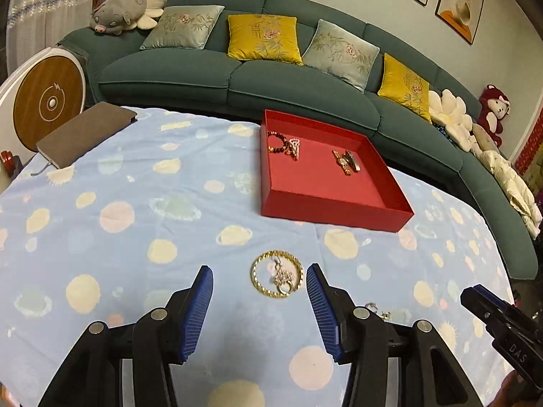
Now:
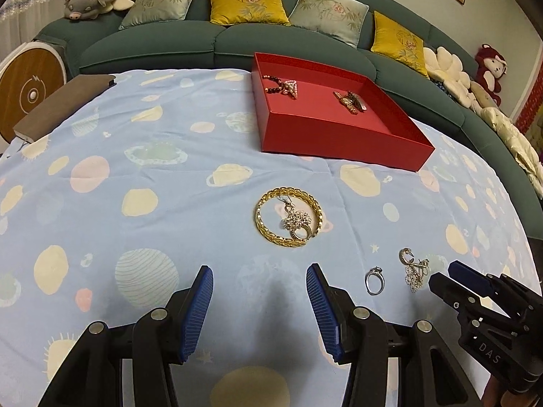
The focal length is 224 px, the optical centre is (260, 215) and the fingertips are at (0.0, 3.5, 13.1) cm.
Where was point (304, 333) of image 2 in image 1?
[280, 362]
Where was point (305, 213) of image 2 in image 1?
[290, 272]
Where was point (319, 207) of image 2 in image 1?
[301, 268]
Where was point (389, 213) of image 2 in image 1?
[361, 274]
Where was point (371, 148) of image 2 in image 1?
[355, 216]
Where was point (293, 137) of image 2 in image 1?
[288, 207]
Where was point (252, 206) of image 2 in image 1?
[250, 264]
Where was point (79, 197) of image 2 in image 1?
[108, 236]
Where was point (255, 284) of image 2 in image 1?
[247, 324]
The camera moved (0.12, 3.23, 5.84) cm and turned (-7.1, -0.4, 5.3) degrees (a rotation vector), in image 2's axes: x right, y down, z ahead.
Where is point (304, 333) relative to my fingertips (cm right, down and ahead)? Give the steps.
In image 1: (280, 362)
Lens distortion: too large to triangulate
Depth ≈ 13.8 cm
Right of the camera ≈ 3.1 cm
Down from the camera ≈ 8.2 cm
From the fingertips = (right, down, depth) − fingertips = (3.1, 8.2, 13.8) − (0.0, 3.5, 13.1) = (3.1, 4.7, 0.7) cm
Is that point where the fingertips would close? no
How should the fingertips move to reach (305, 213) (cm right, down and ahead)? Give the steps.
In image 1: (290, 272)
Lens distortion: too large to triangulate
Depth ≈ 19.6 cm
Right of the camera = (x − centre x) × depth / focal length = (305 − 260) × 19.6 / 224 = 3.9 cm
Down from the camera = (y − centre y) × depth / focal length = (213 − 215) × 19.6 / 224 = -0.2 cm
From the fingertips = (right, down, depth) − fingertips = (3.9, -0.2, 19.6) − (0.0, 3.5, 13.1) = (3.9, -3.7, 6.5) cm
Is that point where the fingertips would close? no
